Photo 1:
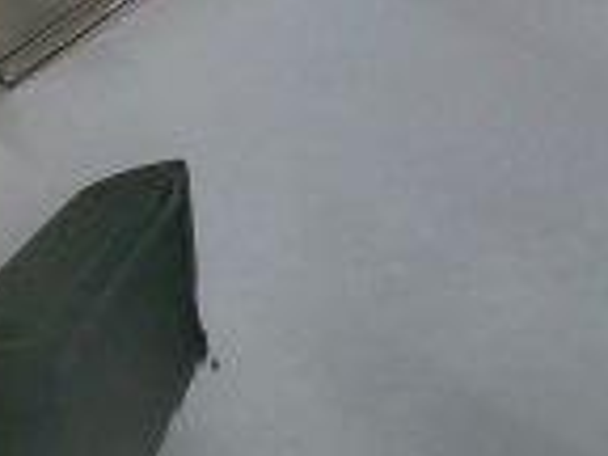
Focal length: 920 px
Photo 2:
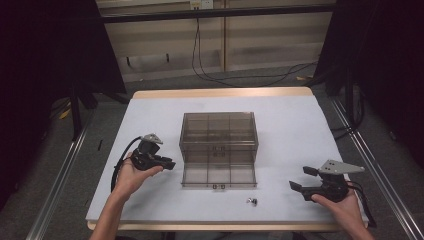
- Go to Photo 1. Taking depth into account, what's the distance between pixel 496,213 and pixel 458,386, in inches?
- 1.2 inches
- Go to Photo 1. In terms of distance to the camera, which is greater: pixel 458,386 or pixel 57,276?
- pixel 458,386
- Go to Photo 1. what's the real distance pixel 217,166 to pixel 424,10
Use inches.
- 2.0 inches
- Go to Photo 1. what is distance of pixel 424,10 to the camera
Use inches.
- 7.0 inches
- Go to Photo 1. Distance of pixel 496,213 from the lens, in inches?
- 5.8 inches
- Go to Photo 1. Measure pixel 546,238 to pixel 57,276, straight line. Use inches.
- 3.4 inches
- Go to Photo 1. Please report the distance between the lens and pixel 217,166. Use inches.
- 6.5 inches
